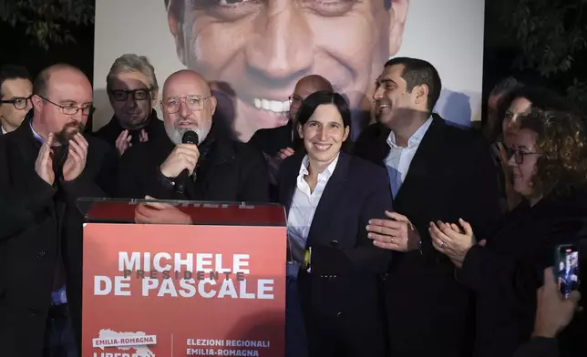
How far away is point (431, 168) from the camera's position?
2750 mm

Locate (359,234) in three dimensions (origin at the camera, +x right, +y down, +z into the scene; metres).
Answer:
(0.27, 0.23, 2.44)

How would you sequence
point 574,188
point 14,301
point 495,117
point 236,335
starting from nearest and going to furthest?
point 236,335 → point 574,188 → point 14,301 → point 495,117

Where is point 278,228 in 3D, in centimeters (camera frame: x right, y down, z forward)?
(-3, 11, 136)

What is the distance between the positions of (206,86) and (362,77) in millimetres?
1177

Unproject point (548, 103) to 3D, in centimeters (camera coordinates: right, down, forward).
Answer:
(123, -36, 293)

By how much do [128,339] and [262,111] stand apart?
249cm

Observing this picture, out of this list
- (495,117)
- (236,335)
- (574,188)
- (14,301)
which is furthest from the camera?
(495,117)

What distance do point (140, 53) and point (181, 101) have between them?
1.03 m

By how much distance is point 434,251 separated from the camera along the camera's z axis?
265 centimetres

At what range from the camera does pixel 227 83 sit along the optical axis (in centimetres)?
372

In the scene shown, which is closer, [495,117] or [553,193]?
[553,193]

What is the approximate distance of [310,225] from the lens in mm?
2455

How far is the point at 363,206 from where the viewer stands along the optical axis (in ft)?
8.07

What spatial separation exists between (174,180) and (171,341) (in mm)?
999

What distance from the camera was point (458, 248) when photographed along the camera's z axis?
7.25 feet

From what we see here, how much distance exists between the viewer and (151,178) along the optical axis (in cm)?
262

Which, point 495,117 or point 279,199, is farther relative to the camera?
point 495,117

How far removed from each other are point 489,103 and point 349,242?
1.55 meters

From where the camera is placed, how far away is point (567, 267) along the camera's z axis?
1.73 metres

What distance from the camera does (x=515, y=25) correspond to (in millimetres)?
3900

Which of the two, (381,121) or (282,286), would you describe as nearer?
(282,286)

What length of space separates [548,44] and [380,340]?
2.42 metres
